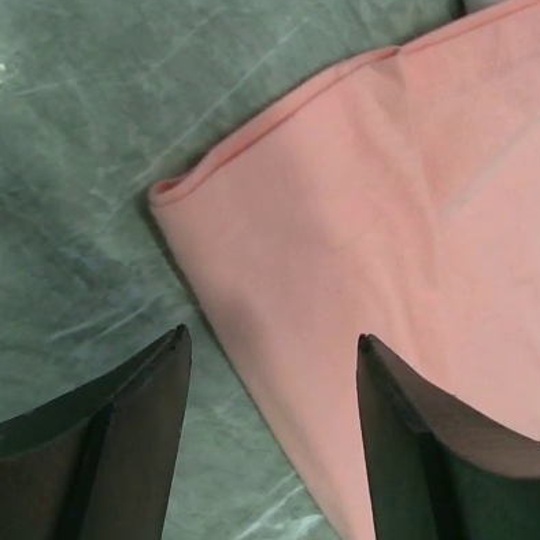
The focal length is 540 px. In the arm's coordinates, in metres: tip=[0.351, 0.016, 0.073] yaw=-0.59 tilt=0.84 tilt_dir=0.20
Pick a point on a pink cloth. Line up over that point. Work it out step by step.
Pink cloth: pixel (440, 198)
Where the gripper would land: (173, 284)
Error right in the image ≈ 0.136 m
Error up in the image ≈ 0.019 m
Image right, in the arm's axes = (cos(yaw), sin(yaw)) = (cos(-0.59), sin(-0.59)) = (0.831, -0.556)
Image up, in the arm's axes = (-sin(yaw), cos(yaw)) = (0.556, 0.831)
Move = error right · image right + error up · image up = 0.136 · (0.831, -0.556) + 0.019 · (0.556, 0.831) = (0.124, -0.060) m
New position = tip + move = (0.351, 0.016) + (0.124, -0.060) = (0.475, -0.044) m
Distance to move = √(0.124² + (-0.060)²) = 0.138 m
Lined up before moving (within 0.02 m)? 0.138 ≥ 0.02, so no
